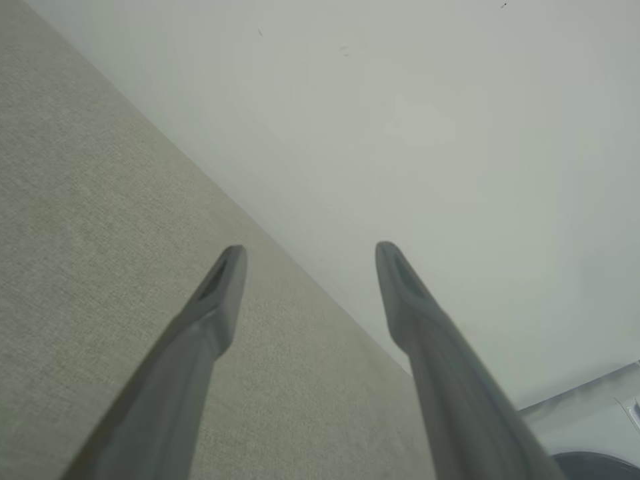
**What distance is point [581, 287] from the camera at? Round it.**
84 cm

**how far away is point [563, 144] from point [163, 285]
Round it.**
75 cm

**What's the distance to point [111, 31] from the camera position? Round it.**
50 cm

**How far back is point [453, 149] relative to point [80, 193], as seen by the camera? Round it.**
38 cm

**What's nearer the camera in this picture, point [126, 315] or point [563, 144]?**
point [126, 315]

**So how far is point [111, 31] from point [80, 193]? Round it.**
42 cm

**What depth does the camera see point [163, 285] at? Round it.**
26 cm

